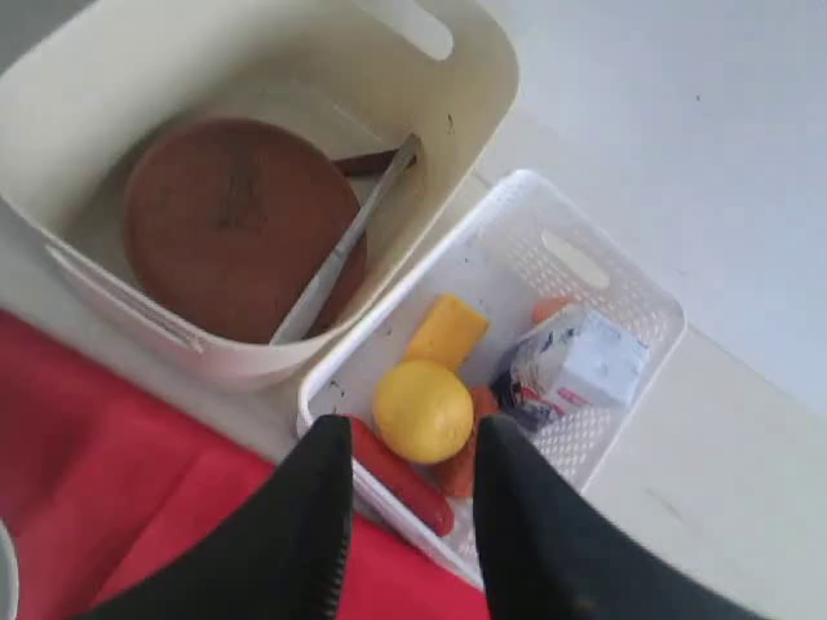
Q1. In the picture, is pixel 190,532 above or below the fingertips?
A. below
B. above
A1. A

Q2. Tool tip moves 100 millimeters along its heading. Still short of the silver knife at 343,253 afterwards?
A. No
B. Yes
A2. B

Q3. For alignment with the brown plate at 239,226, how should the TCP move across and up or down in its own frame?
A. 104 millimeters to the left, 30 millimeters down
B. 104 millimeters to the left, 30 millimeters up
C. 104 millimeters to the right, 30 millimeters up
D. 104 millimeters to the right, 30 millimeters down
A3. A

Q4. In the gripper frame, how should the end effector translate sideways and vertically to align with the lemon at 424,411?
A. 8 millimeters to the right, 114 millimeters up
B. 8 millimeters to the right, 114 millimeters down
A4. B

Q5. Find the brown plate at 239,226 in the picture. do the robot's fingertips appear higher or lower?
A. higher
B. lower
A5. B

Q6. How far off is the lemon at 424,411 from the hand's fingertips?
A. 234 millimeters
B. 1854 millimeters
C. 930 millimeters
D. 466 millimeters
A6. A

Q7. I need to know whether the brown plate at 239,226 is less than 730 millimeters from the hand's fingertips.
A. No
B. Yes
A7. B

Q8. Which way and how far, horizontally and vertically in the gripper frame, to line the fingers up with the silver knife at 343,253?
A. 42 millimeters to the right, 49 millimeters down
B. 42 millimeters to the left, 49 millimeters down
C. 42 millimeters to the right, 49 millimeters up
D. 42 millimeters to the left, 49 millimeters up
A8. B

